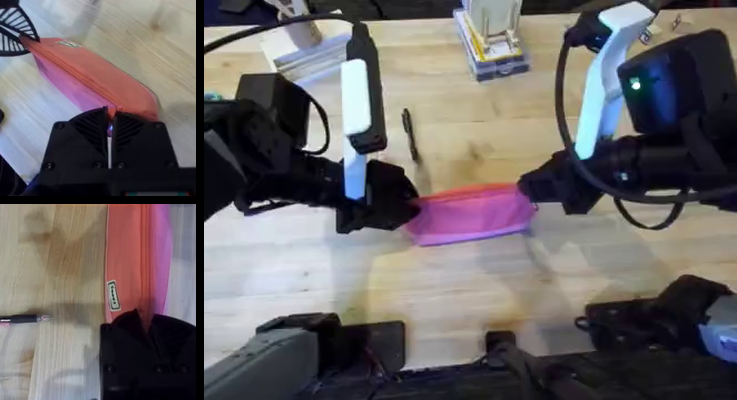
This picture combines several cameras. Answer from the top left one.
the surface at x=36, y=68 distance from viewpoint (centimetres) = 38
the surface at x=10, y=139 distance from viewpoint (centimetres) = 40
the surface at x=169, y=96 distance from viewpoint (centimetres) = 30
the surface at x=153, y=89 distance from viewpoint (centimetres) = 31
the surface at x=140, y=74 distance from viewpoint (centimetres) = 31
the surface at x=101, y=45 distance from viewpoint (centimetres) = 34
